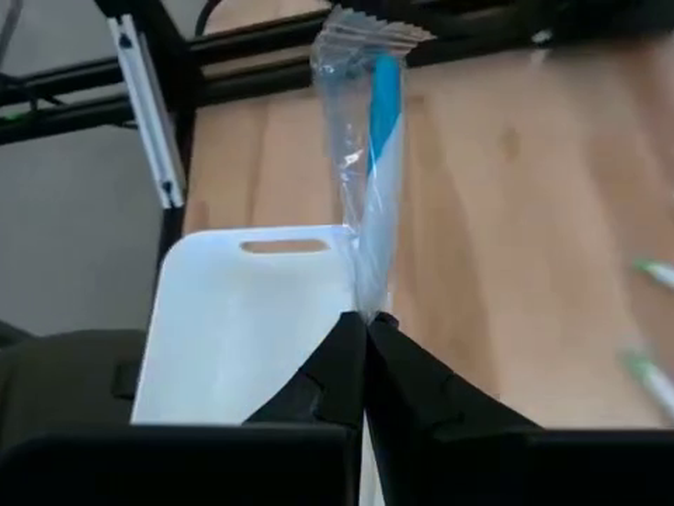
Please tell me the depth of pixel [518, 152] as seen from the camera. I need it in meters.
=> 0.35 m
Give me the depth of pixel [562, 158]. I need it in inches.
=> 13 in
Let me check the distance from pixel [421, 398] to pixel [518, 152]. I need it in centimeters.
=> 32 cm
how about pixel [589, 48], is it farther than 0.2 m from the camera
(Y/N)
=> Y
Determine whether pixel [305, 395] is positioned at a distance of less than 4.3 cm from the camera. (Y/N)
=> N
